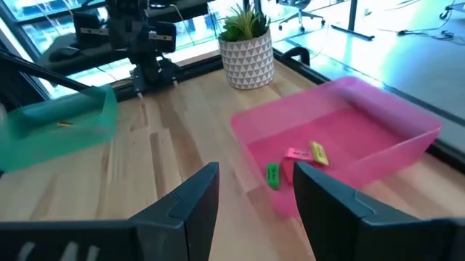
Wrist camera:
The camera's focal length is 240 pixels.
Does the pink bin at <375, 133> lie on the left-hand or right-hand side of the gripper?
I'd say right.
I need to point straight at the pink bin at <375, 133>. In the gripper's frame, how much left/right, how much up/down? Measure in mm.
The sideways and vertical offset from the gripper's axis to the pink bin at <375, 133> is 231 millimetres to the right and 92 millimetres down.
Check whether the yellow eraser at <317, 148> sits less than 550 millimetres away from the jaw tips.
yes
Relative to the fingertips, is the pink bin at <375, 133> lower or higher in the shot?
The pink bin at <375, 133> is higher in the shot.
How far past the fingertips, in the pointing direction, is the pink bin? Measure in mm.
Approx. 290 millimetres.
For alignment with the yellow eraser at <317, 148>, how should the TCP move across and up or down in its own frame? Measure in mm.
Shift 121 millimetres to the right and 107 millimetres down.
